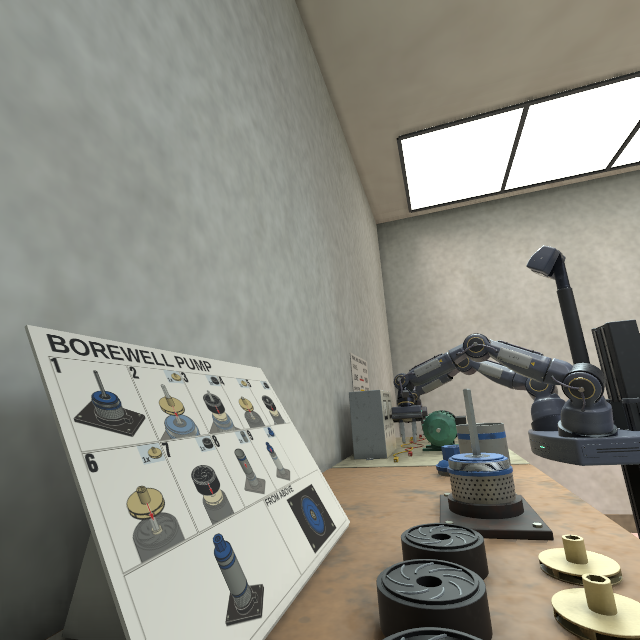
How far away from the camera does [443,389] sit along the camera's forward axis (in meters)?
3.238

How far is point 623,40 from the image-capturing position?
1.959 m

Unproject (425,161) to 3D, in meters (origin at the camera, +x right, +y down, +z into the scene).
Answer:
(0.806, -1.210, 2.814)

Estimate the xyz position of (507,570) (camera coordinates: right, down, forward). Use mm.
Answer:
(204, 272, 400)

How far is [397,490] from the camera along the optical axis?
0.807 metres

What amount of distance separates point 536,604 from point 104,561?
360 mm

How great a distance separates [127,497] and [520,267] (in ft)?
11.769

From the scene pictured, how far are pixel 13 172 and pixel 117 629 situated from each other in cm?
44.2

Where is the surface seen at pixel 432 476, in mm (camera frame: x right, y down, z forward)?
(285, 396, 934)

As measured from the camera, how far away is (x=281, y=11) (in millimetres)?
1426

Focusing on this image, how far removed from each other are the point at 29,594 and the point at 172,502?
179 mm

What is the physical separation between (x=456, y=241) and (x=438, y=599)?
11.601 ft

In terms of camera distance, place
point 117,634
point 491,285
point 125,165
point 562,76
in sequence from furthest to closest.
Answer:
point 491,285 > point 562,76 > point 125,165 > point 117,634

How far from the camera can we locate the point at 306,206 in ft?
4.580

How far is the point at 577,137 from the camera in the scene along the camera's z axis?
104.82 inches

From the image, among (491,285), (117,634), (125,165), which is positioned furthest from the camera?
(491,285)

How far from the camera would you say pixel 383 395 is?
1410mm

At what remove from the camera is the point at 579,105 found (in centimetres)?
236.7

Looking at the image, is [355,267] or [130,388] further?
[355,267]

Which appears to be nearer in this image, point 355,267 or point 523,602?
point 523,602

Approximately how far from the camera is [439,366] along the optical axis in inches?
55.17

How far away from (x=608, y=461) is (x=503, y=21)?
6.648 ft

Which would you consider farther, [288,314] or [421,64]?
[421,64]
